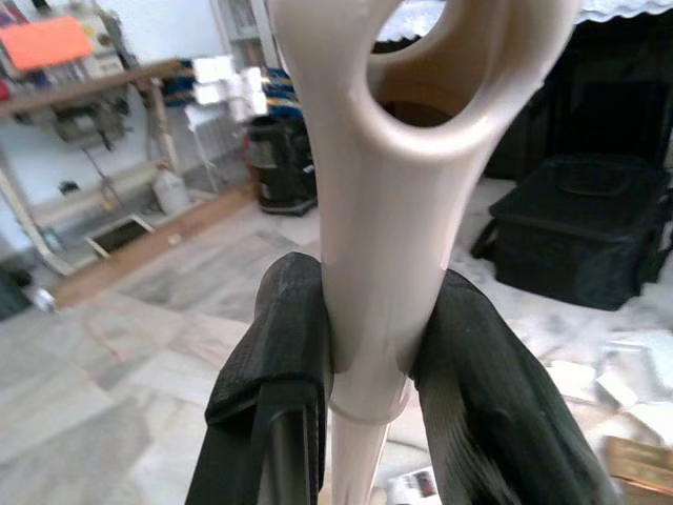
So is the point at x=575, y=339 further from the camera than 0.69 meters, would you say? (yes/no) Yes
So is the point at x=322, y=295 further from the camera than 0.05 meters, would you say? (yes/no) Yes
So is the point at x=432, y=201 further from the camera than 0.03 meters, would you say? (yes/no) Yes
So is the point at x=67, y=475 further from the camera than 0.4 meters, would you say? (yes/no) Yes
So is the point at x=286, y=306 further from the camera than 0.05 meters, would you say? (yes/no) Yes
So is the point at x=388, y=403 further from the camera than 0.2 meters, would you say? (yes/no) No
